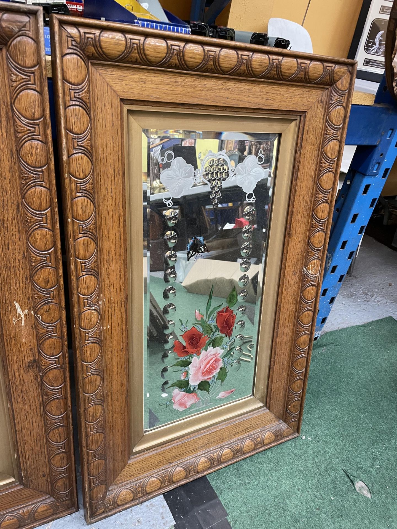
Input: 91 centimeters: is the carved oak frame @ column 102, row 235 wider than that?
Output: No.
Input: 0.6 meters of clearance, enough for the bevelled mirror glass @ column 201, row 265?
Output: Yes.
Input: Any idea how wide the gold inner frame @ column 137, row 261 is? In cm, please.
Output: I'd put it at 37.5 centimeters.
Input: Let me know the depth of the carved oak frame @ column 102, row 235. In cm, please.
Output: 102.2 centimeters from the camera.
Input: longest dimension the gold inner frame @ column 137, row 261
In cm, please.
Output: I'd put the gold inner frame @ column 137, row 261 at 81.0 centimeters.
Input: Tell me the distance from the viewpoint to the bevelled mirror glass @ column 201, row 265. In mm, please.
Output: The camera is 1188 millimeters from the bevelled mirror glass @ column 201, row 265.
